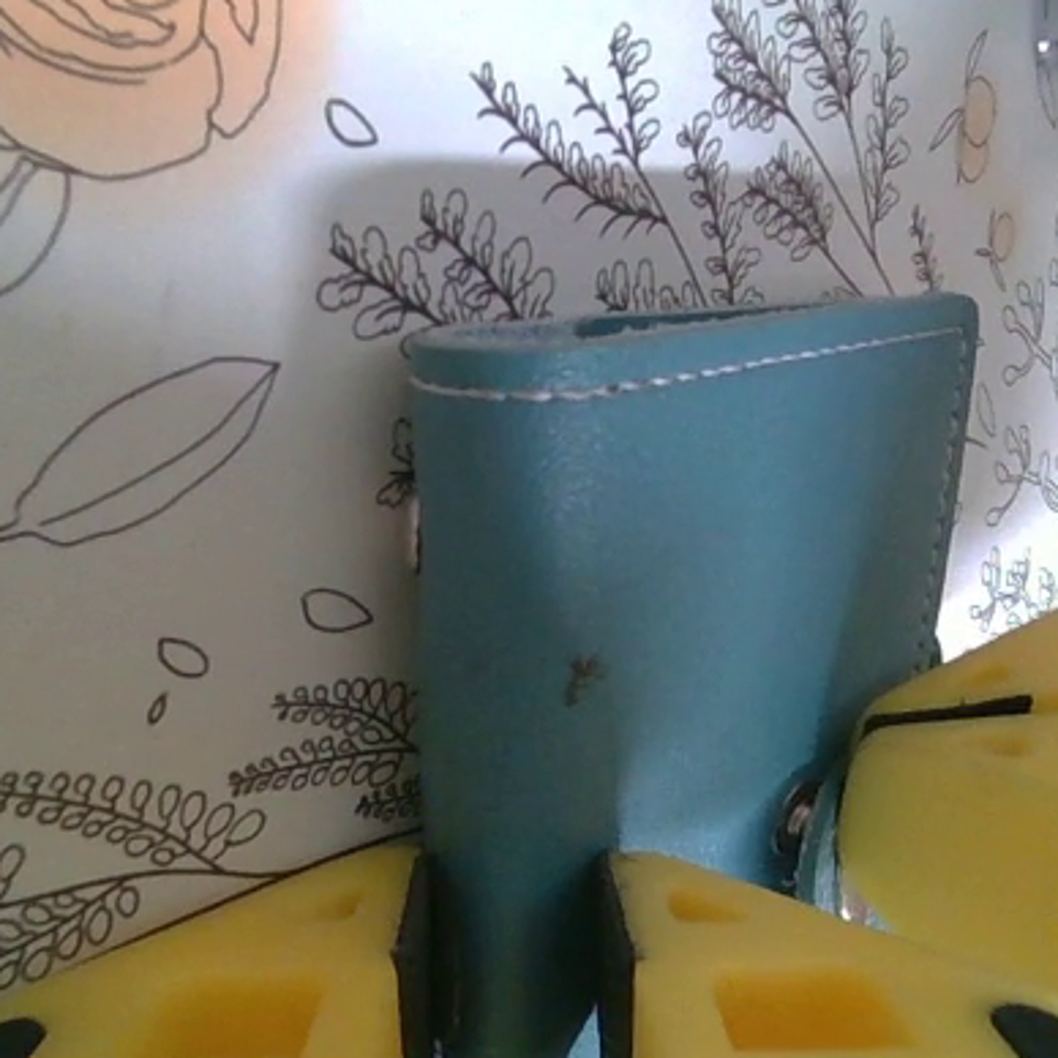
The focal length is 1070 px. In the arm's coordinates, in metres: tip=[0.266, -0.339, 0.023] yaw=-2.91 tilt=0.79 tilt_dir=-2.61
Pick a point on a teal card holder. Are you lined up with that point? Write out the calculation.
Teal card holder: at (704, 620)
Where the gripper would land if it went straight down: (515, 900)
Error right in the picture ≈ 0.014 m
Error up in the picture ≈ 0.025 m
Picture right, in the arm's axes = (cos(yaw), sin(yaw)) = (cos(-2.91), sin(-2.91)) = (-0.973, -0.230)
Picture up, in the arm's axes = (-sin(yaw), cos(yaw)) = (0.230, -0.973)
Move = error right × picture right + error up × picture up = 0.014 × (-0.973, -0.230) + 0.025 × (0.230, -0.973) = (-0.008, -0.028) m
Goal = tip + move = (0.266, -0.339) + (-0.008, -0.028) = (0.258, -0.367) m
Length of the move = √((-0.008)² + (-0.028)²) = 0.029 m
Lined up (within 0.02 m)? 0.029 ≥ 0.02, so no
